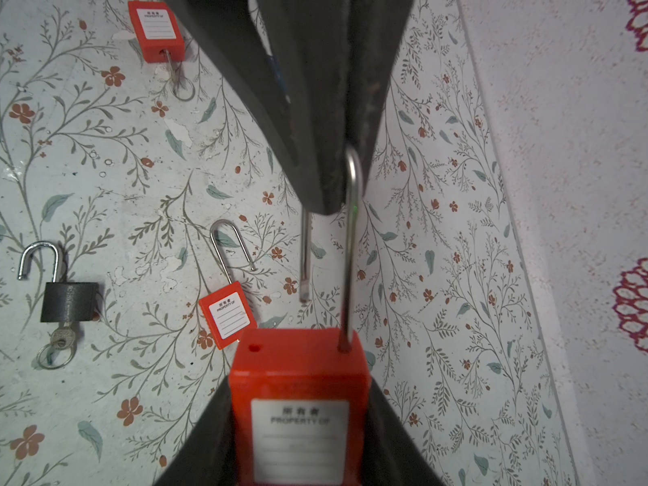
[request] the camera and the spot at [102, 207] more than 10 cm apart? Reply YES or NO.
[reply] YES
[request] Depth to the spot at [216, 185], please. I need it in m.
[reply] 0.269 m
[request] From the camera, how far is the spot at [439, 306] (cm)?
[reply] 39.4 cm
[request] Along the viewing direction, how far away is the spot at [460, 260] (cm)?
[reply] 42.8 cm
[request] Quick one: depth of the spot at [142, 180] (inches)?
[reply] 9.3 in
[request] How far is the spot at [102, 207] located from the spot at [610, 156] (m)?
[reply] 0.653 m
